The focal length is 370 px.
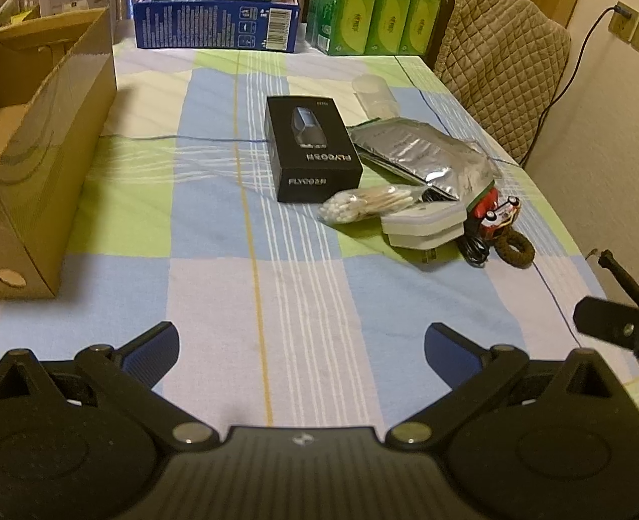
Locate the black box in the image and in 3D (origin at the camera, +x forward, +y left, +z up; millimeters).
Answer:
[310, 148], at (345, 8, 106)

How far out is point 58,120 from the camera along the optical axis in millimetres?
235

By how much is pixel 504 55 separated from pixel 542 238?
23.44 inches

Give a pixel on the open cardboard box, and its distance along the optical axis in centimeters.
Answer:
[26,167], 18.6 centimeters

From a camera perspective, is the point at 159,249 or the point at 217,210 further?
the point at 217,210

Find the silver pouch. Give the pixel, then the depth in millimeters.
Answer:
(428, 152), 367 millimeters

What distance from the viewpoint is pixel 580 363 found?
7.5cm

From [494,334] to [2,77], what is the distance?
67.3 centimetres

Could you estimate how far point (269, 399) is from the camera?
0.236 m

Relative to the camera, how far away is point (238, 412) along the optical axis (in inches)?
8.91

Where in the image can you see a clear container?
[374, 91]

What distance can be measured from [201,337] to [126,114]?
31.9 centimetres

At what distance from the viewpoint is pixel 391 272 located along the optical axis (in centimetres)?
32.0

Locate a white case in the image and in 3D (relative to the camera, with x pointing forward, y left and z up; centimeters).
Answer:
(424, 224), at (29.6, -8.6, 2.8)

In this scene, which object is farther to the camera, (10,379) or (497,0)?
(497,0)

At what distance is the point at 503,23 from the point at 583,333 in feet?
2.704

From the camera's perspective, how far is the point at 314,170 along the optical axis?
33.2 cm

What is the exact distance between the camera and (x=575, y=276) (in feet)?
1.193

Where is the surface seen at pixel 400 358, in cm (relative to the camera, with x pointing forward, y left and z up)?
(27.1, -6.1, -7.4)

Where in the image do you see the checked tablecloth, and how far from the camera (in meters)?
(212, 319), 0.265 meters

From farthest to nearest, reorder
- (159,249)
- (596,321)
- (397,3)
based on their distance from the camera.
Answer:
(397,3), (159,249), (596,321)

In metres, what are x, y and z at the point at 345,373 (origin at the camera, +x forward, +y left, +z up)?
(0.257, -0.019, -0.081)

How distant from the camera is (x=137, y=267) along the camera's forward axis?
27.8 cm
